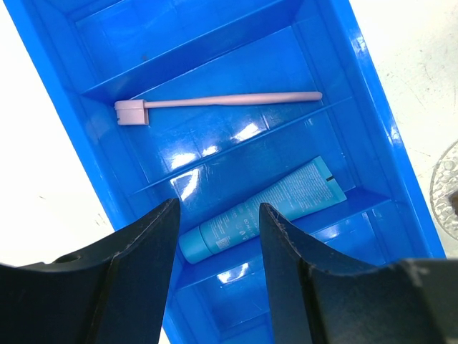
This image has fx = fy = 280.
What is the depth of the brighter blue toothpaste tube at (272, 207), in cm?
24.3
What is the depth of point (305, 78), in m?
0.254
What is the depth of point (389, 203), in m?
0.212
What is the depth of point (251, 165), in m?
0.263
